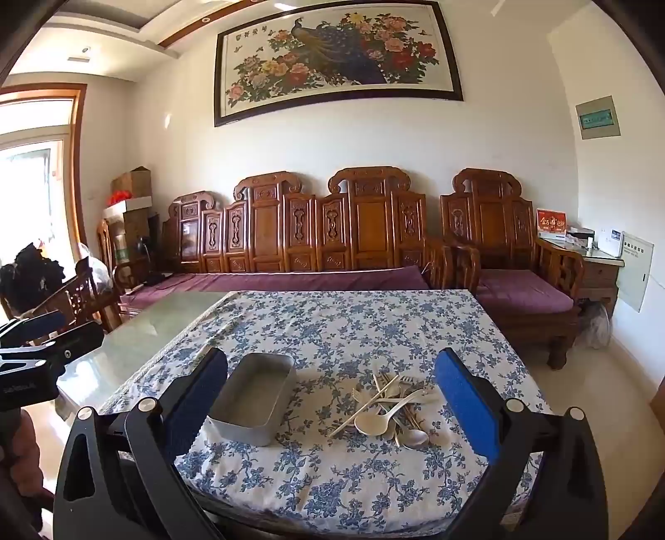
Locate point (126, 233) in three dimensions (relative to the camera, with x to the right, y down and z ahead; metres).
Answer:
(-1.674, -0.387, 1.579)

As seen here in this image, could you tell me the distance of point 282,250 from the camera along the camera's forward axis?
1694mm

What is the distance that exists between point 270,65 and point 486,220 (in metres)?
1.893

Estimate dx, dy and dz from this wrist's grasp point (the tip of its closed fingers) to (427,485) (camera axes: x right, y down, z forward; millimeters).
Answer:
(138, 261, 134)

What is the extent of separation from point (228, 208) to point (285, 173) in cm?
51.4

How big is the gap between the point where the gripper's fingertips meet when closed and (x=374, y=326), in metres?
0.615

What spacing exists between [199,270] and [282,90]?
1.504 metres

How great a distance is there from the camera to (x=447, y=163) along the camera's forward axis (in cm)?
142.3

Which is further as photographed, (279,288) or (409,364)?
(279,288)

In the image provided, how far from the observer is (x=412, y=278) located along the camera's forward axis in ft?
4.462

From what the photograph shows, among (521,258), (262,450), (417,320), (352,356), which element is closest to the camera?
(262,450)

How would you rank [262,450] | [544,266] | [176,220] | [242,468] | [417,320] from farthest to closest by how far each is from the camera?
[176,220] > [544,266] > [417,320] > [262,450] > [242,468]

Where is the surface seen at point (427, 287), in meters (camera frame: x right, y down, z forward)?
(0.485, 0.035, 1.226)

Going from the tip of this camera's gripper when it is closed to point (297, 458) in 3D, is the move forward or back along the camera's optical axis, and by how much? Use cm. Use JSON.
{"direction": "forward", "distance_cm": 20.9}

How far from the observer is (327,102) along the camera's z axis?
143.2 centimetres

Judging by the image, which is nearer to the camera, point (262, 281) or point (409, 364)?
point (409, 364)

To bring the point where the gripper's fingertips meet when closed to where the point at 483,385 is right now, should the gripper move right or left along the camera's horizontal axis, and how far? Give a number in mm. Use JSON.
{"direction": "right", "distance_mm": 58}

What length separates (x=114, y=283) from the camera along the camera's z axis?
1.426 m

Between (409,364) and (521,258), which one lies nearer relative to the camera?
(409,364)

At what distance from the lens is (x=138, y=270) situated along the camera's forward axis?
1.618 m

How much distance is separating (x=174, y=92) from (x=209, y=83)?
1.440ft

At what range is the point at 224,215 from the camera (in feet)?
5.784

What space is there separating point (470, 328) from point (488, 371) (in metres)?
0.195

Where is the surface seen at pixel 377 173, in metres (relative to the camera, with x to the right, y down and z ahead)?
(0.294, -0.677, 1.498)

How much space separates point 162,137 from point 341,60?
5.501 feet

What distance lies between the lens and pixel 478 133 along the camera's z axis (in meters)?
1.300

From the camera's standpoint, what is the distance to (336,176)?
1555 millimetres
